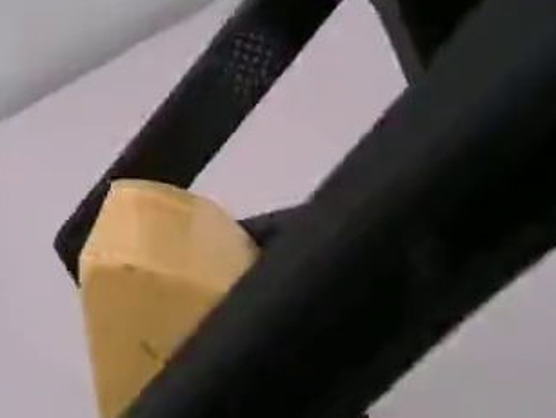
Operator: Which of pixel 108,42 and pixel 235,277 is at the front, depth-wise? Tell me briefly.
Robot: Pixel 235,277 is the nearer one.
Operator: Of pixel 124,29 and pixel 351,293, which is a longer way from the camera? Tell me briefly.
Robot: Pixel 124,29 is deeper.
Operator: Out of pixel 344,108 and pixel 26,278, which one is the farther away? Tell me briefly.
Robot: It would be pixel 344,108.
